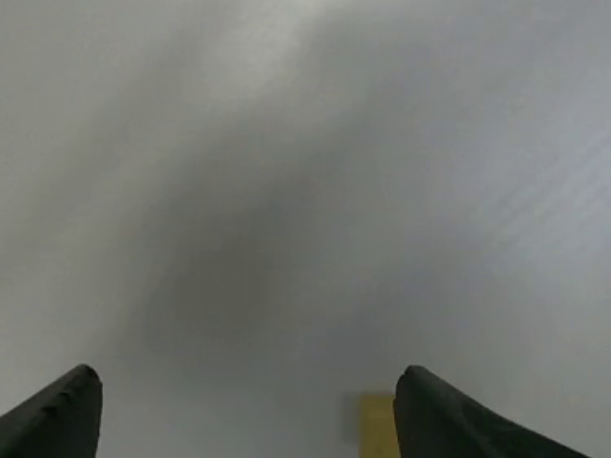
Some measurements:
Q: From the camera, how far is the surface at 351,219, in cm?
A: Around 20.5 centimetres.
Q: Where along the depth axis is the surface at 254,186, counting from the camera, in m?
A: 0.203 metres from the camera.
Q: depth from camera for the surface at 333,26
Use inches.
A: The surface at 333,26 sits about 7.4 inches away.
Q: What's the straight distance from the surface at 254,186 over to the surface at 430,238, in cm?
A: Best guess: 5.8 centimetres.
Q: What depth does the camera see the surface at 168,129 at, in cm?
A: Around 19.9 centimetres.
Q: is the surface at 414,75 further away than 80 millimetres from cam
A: yes
